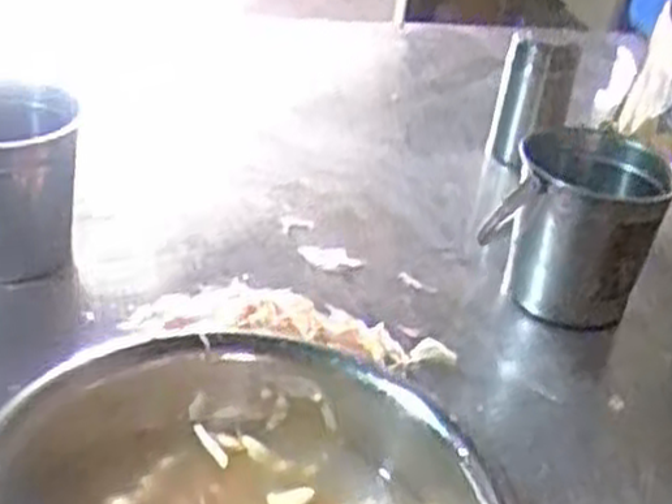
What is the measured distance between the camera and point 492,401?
836 millimetres

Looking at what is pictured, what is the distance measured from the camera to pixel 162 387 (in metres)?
0.653

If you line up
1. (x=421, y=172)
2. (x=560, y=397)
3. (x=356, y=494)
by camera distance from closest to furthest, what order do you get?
(x=356, y=494) → (x=560, y=397) → (x=421, y=172)

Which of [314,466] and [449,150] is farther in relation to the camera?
[449,150]

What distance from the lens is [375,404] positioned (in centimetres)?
64.2

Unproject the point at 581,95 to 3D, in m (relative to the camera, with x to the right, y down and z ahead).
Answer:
(0.361, -0.230, 1.537)

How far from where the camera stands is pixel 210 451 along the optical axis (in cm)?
65.3

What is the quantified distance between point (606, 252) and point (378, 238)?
0.724ft

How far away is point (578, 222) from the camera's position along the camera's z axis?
849mm

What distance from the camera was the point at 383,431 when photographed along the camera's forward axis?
2.085 feet

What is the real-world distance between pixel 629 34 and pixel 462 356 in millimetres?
855

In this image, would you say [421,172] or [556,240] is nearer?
[556,240]

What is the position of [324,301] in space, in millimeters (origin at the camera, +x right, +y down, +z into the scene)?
(-9, 41, 851)

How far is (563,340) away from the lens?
2.957 ft

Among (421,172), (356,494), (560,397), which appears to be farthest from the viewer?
(421,172)

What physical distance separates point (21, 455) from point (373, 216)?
50.3 cm

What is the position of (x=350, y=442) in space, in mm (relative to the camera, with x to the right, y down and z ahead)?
(9, 118, 643)

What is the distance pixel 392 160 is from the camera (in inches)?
45.51

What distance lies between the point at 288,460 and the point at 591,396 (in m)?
0.297

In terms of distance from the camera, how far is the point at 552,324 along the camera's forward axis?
3.000 ft

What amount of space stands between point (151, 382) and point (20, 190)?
270mm

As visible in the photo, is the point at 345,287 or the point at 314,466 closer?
the point at 314,466

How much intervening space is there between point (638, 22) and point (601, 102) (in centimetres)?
12.7
